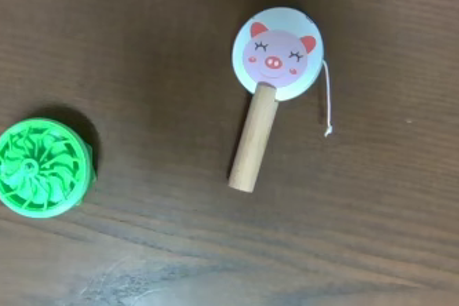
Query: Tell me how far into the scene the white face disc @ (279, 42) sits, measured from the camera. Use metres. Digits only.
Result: 0.241
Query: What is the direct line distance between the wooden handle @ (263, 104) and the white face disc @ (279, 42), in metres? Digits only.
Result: 0.034
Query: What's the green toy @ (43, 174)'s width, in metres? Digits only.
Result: 0.052
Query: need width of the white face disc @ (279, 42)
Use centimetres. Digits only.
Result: 4.9
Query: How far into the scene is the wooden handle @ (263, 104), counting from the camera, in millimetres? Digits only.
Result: 242
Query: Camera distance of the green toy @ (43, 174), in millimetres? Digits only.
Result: 230
